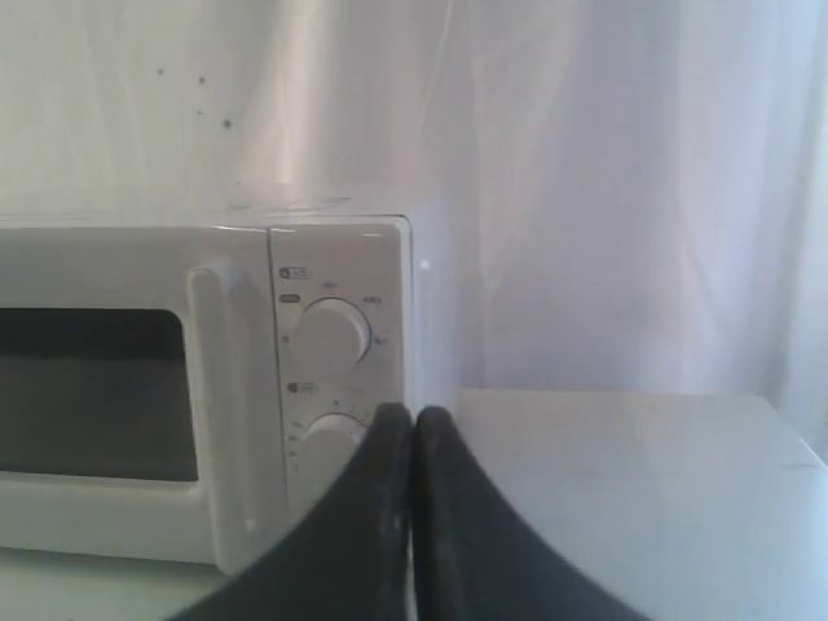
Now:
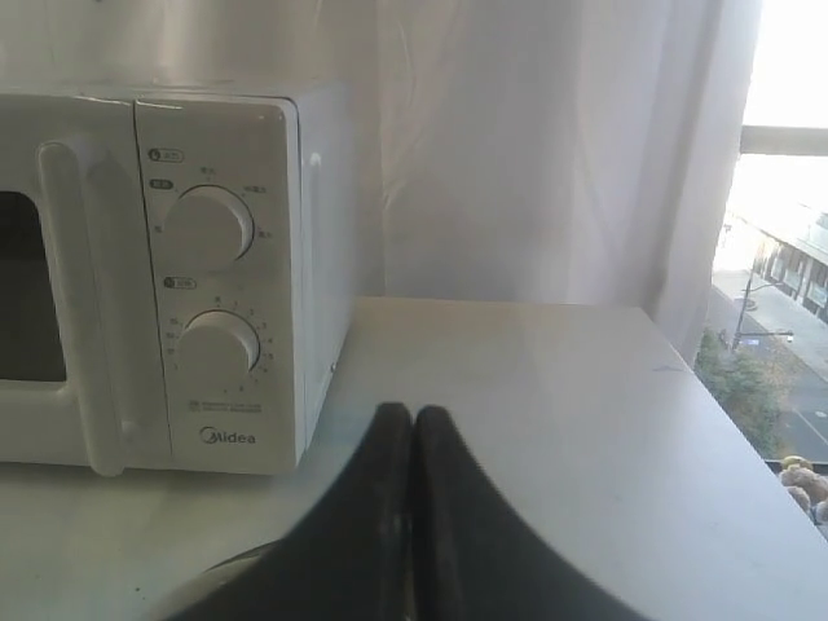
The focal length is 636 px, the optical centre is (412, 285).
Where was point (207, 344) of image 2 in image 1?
[327, 447]
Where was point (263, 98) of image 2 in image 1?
[379, 218]
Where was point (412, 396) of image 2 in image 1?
[522, 496]
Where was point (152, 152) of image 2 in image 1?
[282, 270]
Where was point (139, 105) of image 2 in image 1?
[273, 231]
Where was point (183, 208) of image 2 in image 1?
[308, 320]
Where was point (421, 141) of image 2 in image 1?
[519, 234]
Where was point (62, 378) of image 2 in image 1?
[194, 478]
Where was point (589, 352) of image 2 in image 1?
[710, 449]
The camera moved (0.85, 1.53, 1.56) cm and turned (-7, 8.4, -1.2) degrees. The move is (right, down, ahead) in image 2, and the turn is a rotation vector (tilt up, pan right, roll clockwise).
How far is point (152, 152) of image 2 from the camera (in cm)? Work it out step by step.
Same point in image 1: (282, 270)
Lens distortion: small
With the camera's turn undone = (282, 270) rotated by (7, -8.4, 1.2) degrees = (180, 185)
Parallax in y = 185 - 152 = 33 px
Pixels from centre = 185 - 285 = -100 px
Depth = (focal length * move down - pixels from centre * move ahead) / parallax = (636 * 1.53 - (-100) * 1.56) / 33 = (973.08 - (-156)) / 33 = 1129.08 / 33 = 34.2 cm
